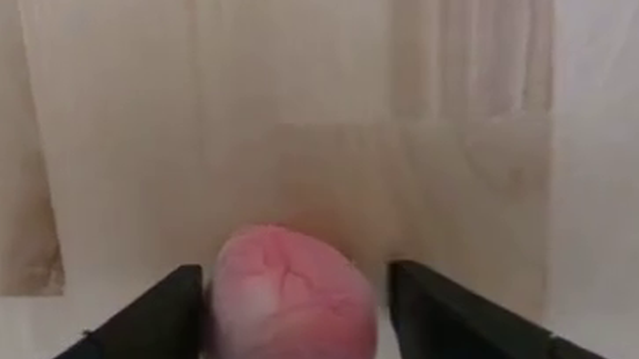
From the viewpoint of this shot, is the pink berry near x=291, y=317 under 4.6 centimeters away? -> No
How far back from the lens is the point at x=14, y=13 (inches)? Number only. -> 3.4
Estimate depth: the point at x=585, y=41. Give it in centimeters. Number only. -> 8.6
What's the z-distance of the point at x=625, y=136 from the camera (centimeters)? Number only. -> 8.9
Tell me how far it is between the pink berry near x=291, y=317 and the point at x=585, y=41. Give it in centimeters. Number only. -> 5.7
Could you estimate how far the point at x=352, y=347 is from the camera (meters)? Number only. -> 0.083
